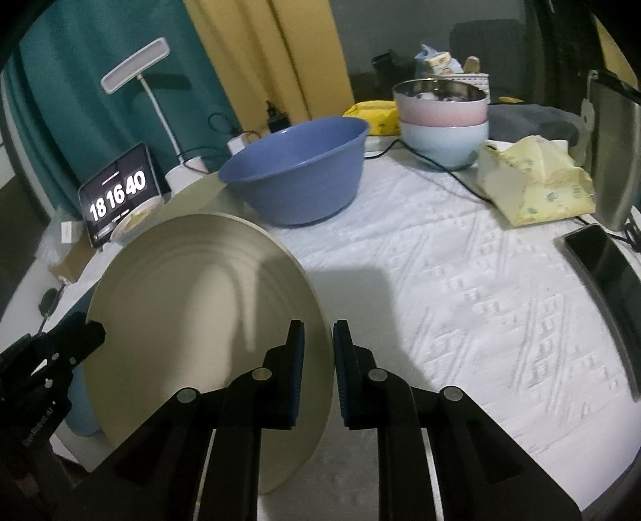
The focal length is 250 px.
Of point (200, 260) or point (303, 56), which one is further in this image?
point (303, 56)

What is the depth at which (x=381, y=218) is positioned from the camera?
23.8 centimetres

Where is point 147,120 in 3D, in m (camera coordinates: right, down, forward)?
(-0.372, -0.307, 0.376)

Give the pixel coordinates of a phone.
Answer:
(601, 257)

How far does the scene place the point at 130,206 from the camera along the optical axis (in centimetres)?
43.8

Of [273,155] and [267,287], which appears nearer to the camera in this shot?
[267,287]

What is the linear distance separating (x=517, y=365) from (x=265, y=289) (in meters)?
0.168

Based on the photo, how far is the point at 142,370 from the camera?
145 millimetres

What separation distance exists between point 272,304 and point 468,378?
0.128 meters

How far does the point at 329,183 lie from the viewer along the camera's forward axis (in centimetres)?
20.5

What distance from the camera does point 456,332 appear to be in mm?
134

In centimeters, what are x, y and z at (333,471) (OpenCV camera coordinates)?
(0.9, 11.3, 9.6)

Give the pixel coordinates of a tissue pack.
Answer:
[533, 180]

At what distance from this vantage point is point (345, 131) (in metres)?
0.263

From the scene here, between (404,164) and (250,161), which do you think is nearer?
(250,161)

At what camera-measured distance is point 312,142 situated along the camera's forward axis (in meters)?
0.294

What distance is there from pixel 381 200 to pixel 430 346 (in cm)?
17.3

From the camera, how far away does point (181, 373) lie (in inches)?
5.79

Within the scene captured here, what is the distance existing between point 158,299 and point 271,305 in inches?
3.83

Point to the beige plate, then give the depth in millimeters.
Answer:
[200,313], 164 millimeters
